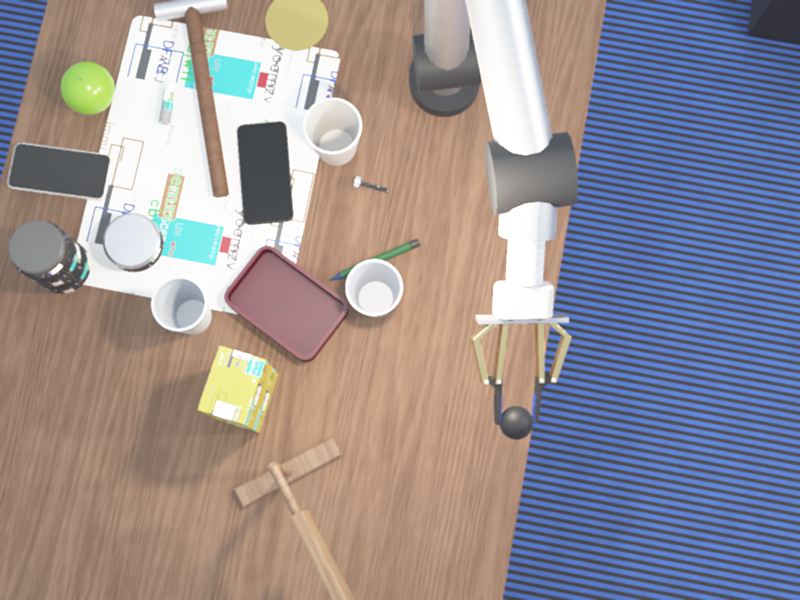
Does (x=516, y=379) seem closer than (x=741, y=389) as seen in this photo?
Yes

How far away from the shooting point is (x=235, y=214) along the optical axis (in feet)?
5.81

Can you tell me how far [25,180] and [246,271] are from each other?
1.210 feet

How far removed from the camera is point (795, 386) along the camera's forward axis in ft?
8.41

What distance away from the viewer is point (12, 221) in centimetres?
177.3

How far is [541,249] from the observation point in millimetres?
1316

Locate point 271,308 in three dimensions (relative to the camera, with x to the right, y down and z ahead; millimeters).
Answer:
(-191, 13, 1742)

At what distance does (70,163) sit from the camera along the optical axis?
1.78 metres

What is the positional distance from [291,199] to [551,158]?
59.5 cm

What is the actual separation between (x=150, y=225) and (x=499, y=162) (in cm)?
66.5

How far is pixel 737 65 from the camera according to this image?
2695 millimetres

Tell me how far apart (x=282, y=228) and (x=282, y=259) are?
0.05 metres

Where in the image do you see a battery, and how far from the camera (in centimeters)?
[167, 103], 178.4 centimeters

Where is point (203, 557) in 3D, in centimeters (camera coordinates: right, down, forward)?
(-28.1, 36.9, 168.2)

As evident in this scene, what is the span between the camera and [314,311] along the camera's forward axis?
1.74 metres

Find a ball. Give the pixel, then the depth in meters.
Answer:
[516, 422], 1.363 meters

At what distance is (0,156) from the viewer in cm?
266.6

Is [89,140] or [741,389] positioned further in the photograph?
[741,389]
